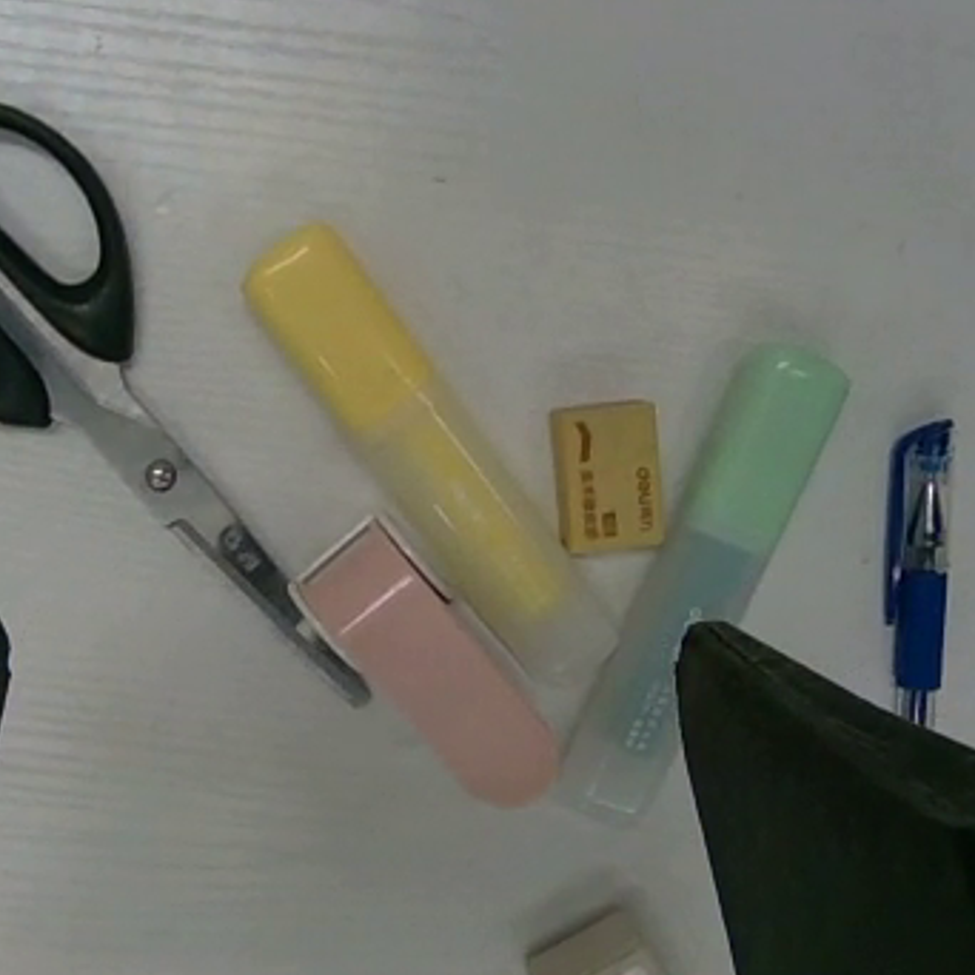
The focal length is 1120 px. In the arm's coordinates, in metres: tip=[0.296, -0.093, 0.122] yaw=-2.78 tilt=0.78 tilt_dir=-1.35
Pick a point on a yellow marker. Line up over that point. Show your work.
Yellow marker: at (486, 537)
Going straight down, the gripper lands at: (291, 530)
Error right in the image ≈ 0.042 m
Error up in the image ≈ 0.000 m
Image right, in the arm's axes = (cos(yaw), sin(yaw)) = (cos(-2.78), sin(-2.78)) = (-0.935, -0.354)
Image up, in the arm's axes = (-sin(yaw), cos(yaw)) = (0.354, -0.935)
Move = error right × image right + error up × image up = 0.042 × (-0.935, -0.354) + 0.000 × (0.354, -0.935) = (-0.039, -0.015) m
Goal = tip + move = (0.296, -0.093) + (-0.039, -0.015) = (0.257, -0.108) m
Distance to move = √((-0.039)² + (-0.015)²) = 0.042 m
Lined up before the move (within 0.02 m)? 0.042 ≥ 0.02, so no
